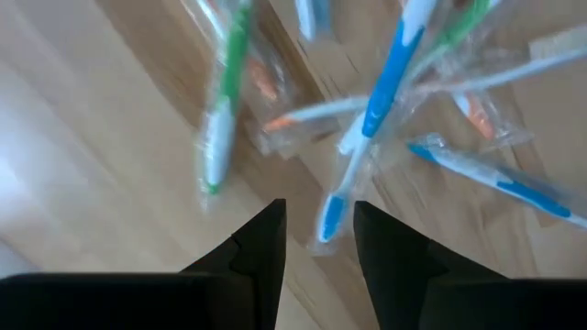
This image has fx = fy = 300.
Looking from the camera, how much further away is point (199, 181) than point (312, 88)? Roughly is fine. about 3 centimetres
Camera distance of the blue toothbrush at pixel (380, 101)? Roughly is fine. about 16 centimetres
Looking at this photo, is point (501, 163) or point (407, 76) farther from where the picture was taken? point (501, 163)
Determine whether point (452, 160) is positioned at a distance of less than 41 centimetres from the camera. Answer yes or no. yes
